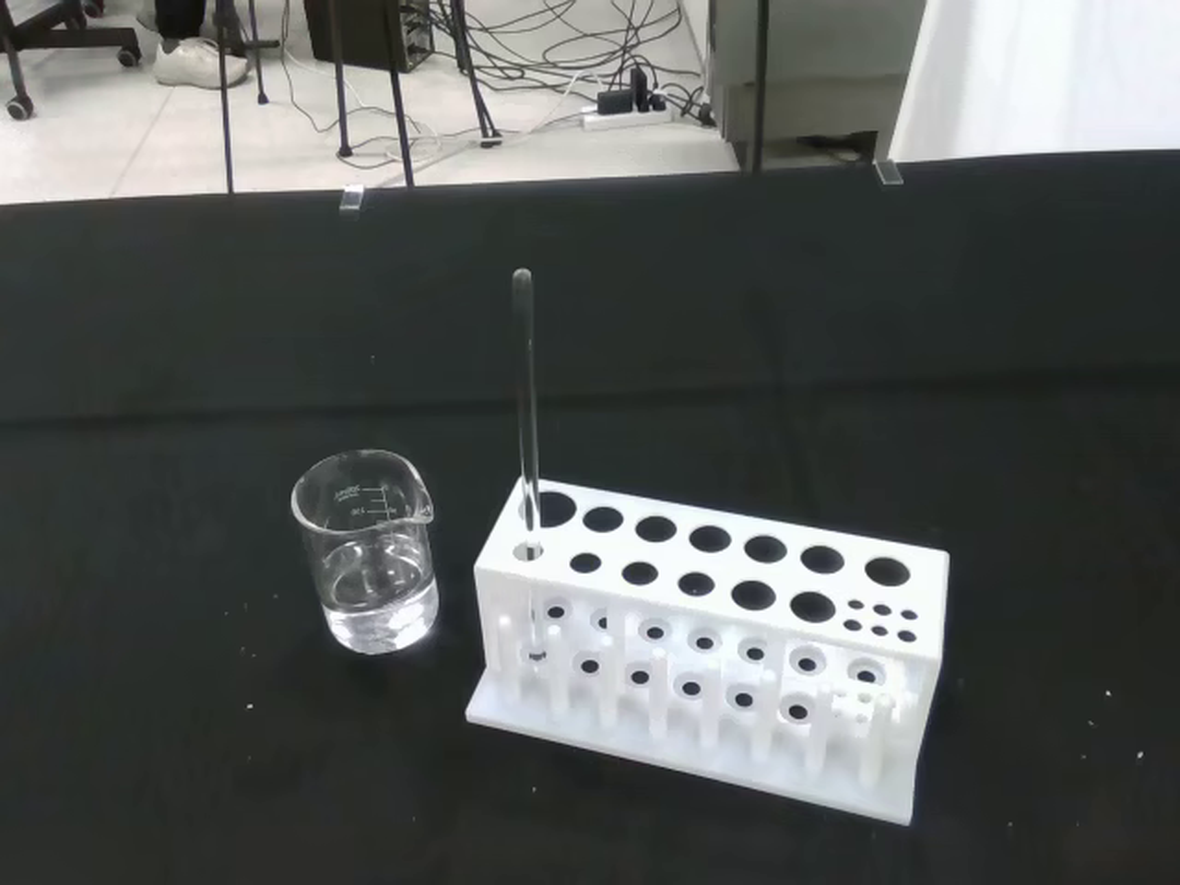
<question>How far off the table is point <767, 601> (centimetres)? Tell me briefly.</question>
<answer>It's 7.2cm up.</answer>
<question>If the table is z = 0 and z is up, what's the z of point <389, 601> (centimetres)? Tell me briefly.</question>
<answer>Its height is 3.8cm.</answer>
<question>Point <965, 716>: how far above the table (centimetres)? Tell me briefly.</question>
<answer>It's 0.0cm up.</answer>
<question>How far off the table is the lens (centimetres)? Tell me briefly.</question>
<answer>The camera is at 50.1cm.</answer>
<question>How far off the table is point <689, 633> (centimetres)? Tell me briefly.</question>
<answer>It's 6.2cm up.</answer>
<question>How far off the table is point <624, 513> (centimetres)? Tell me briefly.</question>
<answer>Its height is 8.9cm.</answer>
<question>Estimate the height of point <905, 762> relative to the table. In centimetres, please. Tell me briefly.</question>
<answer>It's 1.6cm up.</answer>
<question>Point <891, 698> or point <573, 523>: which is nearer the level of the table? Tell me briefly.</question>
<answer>Point <891, 698> is lower.</answer>
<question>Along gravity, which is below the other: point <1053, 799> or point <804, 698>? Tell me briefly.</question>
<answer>It's point <1053, 799>.</answer>
